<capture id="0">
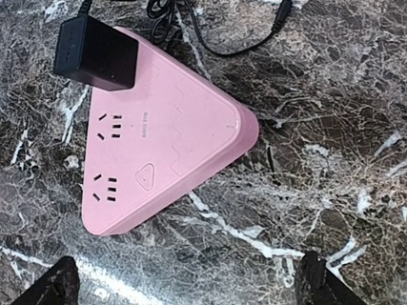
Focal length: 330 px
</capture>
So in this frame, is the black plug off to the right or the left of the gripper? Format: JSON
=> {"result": "left"}
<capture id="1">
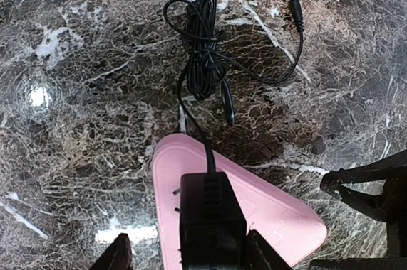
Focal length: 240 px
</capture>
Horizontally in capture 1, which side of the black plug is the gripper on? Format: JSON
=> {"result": "left"}
